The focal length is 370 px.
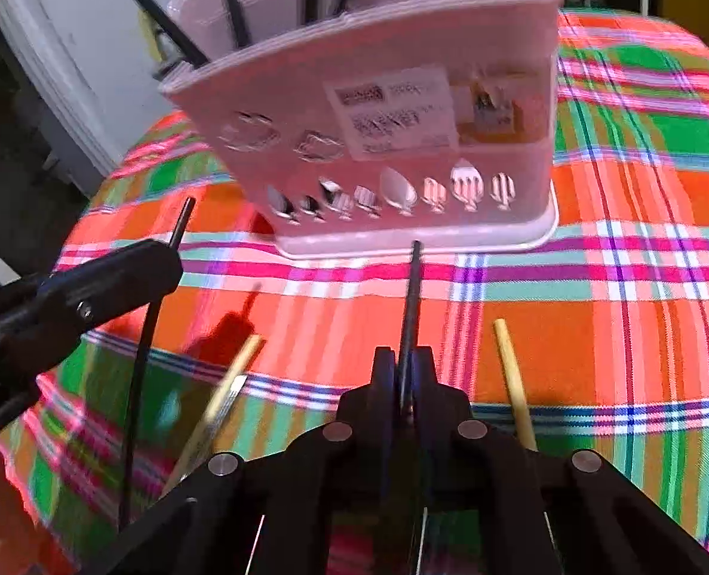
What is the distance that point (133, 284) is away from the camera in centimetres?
10.4

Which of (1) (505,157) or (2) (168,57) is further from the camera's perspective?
(2) (168,57)

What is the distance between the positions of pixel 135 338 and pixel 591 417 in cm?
24.7

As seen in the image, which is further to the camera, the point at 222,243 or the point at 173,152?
the point at 173,152

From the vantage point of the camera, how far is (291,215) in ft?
0.564

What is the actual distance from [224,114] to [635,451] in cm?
19.0

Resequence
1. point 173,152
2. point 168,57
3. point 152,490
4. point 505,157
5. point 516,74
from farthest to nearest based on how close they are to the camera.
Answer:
point 168,57 > point 173,152 > point 152,490 > point 505,157 > point 516,74

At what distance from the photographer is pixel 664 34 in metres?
0.209

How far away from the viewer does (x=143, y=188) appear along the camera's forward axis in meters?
0.317

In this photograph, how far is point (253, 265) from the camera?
198 millimetres

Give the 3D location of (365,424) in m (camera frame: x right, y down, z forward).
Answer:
(0.002, 0.033, 0.085)

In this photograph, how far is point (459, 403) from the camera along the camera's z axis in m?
0.091

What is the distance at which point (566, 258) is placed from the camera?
0.443 ft

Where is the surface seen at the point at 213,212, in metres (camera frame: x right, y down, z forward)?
(-0.098, -0.050, 0.238)

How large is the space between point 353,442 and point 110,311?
8.4 centimetres

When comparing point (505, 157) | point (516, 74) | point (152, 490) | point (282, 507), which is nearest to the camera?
point (282, 507)

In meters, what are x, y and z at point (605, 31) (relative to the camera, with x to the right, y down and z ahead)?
(0.248, -0.262, 0.238)

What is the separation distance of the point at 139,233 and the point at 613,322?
1.068ft

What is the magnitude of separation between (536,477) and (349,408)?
5.1cm

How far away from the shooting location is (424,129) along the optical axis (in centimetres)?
11.1

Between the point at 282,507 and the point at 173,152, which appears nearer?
the point at 282,507

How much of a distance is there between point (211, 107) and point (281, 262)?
0.093 meters

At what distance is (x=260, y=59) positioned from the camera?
0.313 ft
